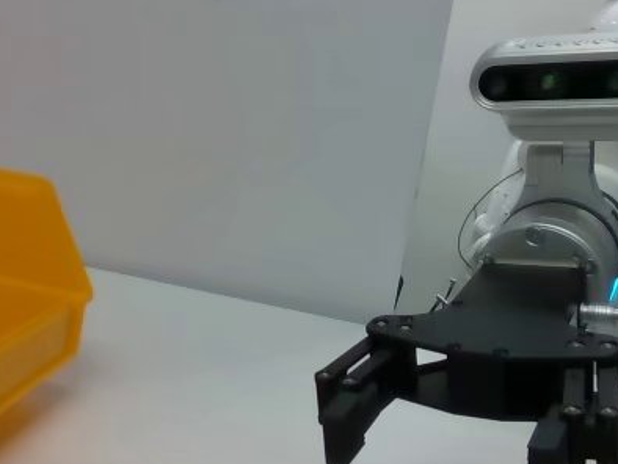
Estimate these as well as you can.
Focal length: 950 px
For this image, determine the depth of the surface at 178,378. (Unit: metres) Number only.
Answer: 0.601
Estimate how far from the lens the surface at 541,326 is. (Unit: metres) Number only.
Answer: 0.383
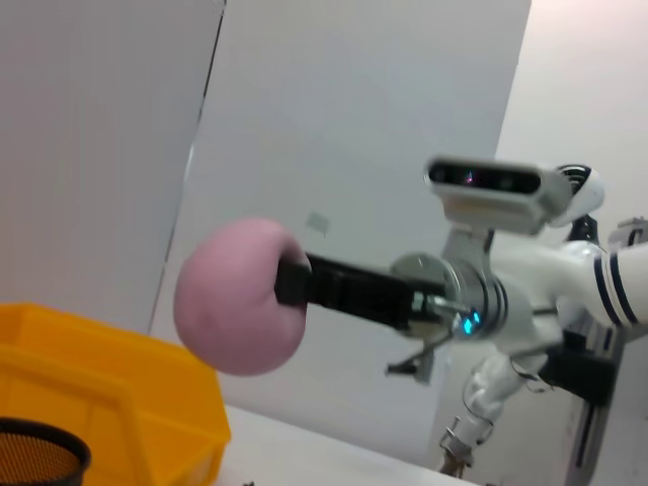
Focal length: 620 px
For this image, determine the depth of the surface at 86,451. (Unit: metres) Number only.
Answer: 0.322
Estimate how far from the lens the surface at 319,330 is. (Unit: metres) Number only.
Answer: 0.812
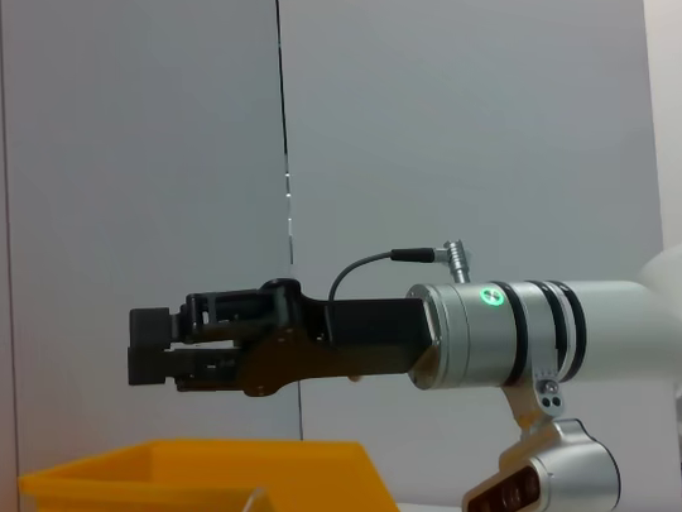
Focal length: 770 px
For this image, determine the depth of the surface at 3,12. (Unit: metres) Number only.
Answer: 0.565
Estimate how far from the lens the surface at 251,224 is. (Unit: metres) Number only.
Answer: 0.838
